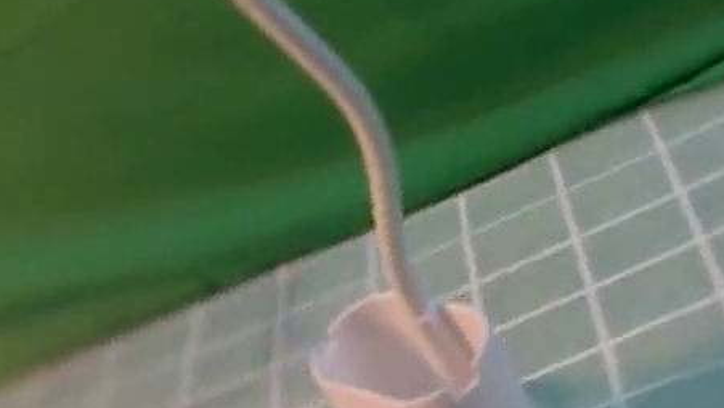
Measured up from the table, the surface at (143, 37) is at thirteen centimetres.
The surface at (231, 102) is eight centimetres above the table.
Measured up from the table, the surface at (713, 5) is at three centimetres.
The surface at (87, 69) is twelve centimetres above the table.
